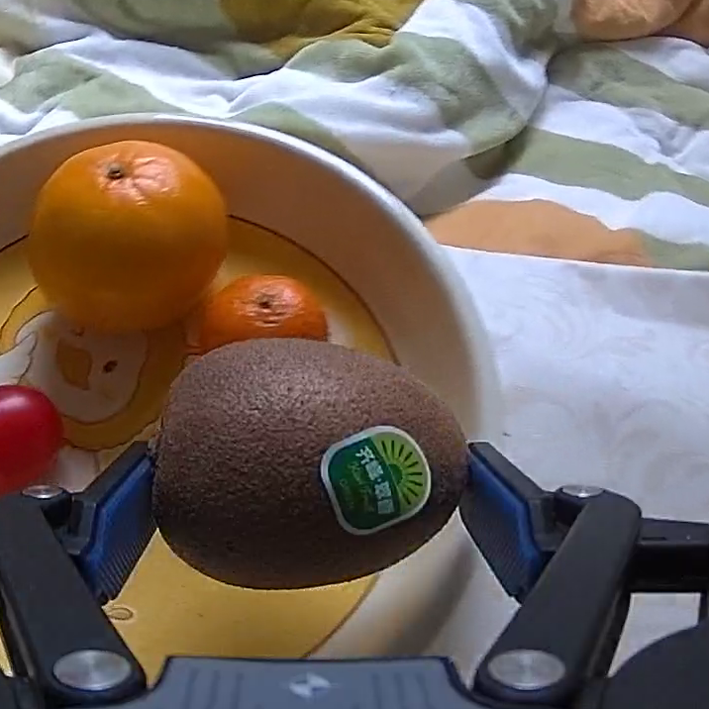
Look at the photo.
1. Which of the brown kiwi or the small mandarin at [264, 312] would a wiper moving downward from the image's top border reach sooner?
The small mandarin.
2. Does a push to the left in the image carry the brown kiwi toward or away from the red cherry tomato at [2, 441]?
Toward.
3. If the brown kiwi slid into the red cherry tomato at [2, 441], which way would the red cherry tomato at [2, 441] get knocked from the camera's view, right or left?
Left.
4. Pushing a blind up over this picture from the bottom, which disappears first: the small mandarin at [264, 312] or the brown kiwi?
The brown kiwi.
